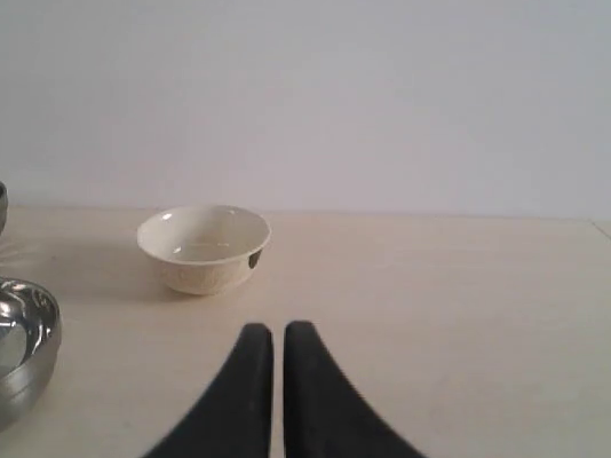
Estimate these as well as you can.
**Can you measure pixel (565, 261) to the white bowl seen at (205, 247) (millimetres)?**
383

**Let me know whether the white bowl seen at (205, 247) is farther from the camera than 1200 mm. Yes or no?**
No

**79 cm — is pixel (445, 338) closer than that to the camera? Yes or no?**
Yes

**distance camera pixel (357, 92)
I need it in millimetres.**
636

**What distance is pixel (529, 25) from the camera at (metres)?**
0.606

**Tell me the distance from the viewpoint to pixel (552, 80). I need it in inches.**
25.0

